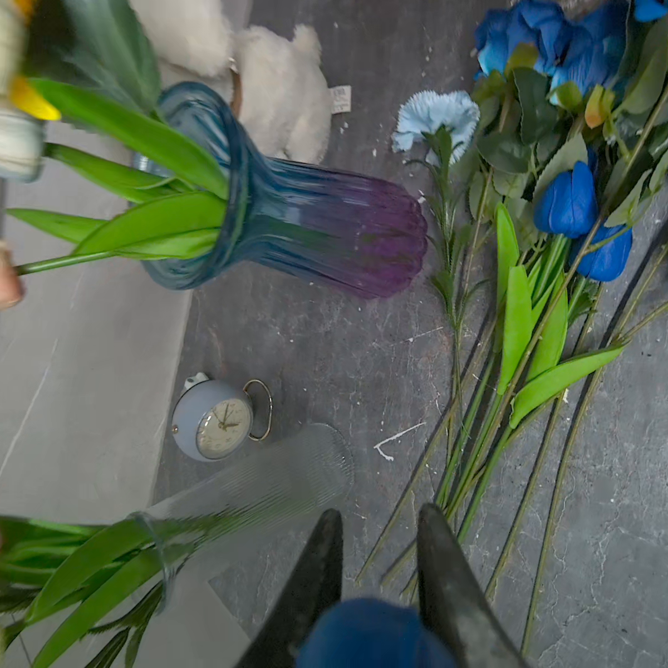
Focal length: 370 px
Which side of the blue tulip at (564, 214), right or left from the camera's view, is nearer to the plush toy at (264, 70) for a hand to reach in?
left
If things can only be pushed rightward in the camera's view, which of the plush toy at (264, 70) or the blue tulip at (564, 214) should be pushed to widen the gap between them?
the blue tulip
